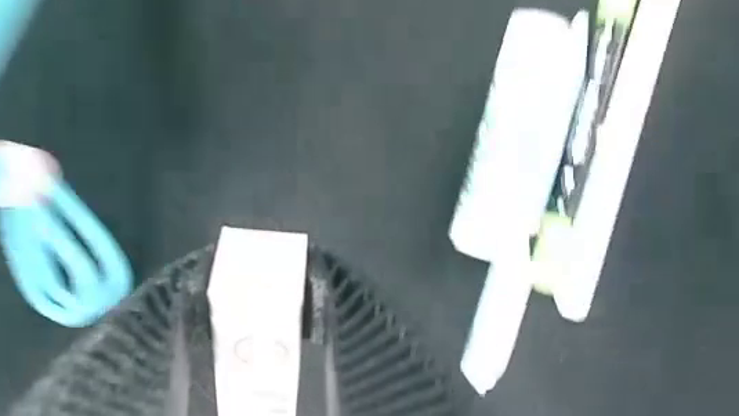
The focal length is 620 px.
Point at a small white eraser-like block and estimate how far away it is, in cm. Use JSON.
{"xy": [258, 361], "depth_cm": 12.8}
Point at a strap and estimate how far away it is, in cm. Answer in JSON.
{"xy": [61, 257], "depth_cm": 22.0}
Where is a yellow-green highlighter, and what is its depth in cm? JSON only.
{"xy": [608, 17], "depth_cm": 22.5}
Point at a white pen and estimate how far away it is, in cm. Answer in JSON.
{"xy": [629, 98], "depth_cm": 22.6}
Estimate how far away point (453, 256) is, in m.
0.235
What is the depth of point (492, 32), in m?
0.226
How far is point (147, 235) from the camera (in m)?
0.232
